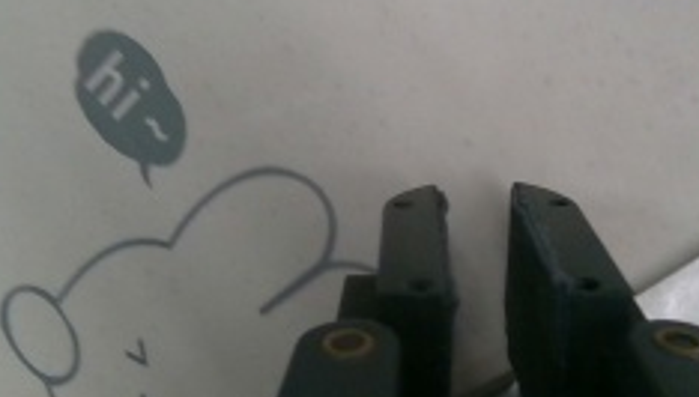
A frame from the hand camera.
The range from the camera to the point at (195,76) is 133 millimeters.
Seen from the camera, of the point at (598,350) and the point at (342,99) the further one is the point at (342,99).
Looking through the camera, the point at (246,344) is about 127 millimeters away.
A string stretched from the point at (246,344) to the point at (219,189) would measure 31 millimeters.
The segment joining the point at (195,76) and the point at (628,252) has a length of 89 millimeters.
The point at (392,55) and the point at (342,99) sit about 13 millimeters from each other.
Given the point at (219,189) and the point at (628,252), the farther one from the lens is the point at (219,189).
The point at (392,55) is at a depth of 123 millimeters.
